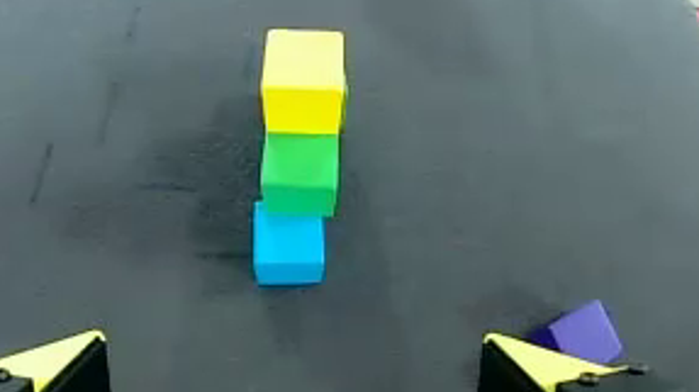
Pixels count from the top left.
Along the viewing direction, how far away is the blue cube at (286, 242)? Round it.
Roughly 0.22 meters.
For a two-finger grasp, how wide is the green cube at (298, 161)? Round it.
Roughly 0.03 meters.
Determine whether the yellow cube at (303, 59) is narrower than 0.05 meters. (Y/N)
Y.
the depth at the yellow cube at (303, 59)? Round it.
Roughly 0.20 meters.
